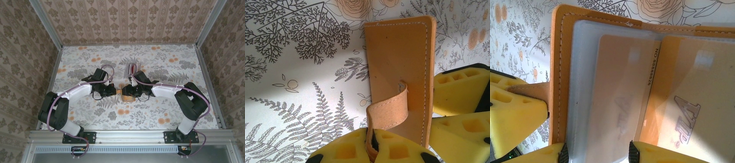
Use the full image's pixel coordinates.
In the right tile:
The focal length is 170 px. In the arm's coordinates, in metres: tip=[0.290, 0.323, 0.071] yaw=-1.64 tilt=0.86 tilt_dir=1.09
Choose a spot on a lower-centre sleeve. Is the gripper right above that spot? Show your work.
Lower-centre sleeve: at (584, 111)
Where the gripper would land: (642, 128)
Gap right in the picture ≈ -0.004 m
Gap up in the picture ≈ 0.023 m
Picture right, in the arm's axes = (cos(yaw), sin(yaw)) = (cos(-1.64), sin(-1.64)) = (-0.069, -0.998)
Picture up, in the arm's axes = (-sin(yaw), cos(yaw)) = (0.998, -0.069)
Move = gap right × picture right + gap up × picture up = -0.004 × (-0.069, -0.998) + 0.023 × (0.998, -0.069) = (0.023, 0.002) m
Target = tip + move = (0.290, 0.323) + (0.023, 0.002) = (0.313, 0.325) m
Distance to move = √(0.023² + 0.002²) = 0.023 m
Lined up (within 0.02 m)? 0.023 ≥ 0.02, so no
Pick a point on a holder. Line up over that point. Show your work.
Holder: at (558, 68)
Where the gripper would land: (642, 128)
Gap right in the picture ≈ -0.004 m
Gap up in the picture ≈ 0.046 m
Picture right, in the arm's axes = (cos(yaw), sin(yaw)) = (cos(-1.64), sin(-1.64)) = (-0.069, -0.998)
Picture up, in the arm's axes = (-sin(yaw), cos(yaw)) = (0.998, -0.069)
Move = gap right × picture right + gap up × picture up = -0.004 × (-0.069, -0.998) + 0.046 × (0.998, -0.069) = (0.046, 0.001) m
Target = tip + move = (0.290, 0.323) + (0.046, 0.001) = (0.336, 0.324) m
Distance to move = √(0.046² + 0.001²) = 0.046 m
Lined up before the move (within 0.02 m)? 0.046 ≥ 0.02, so no
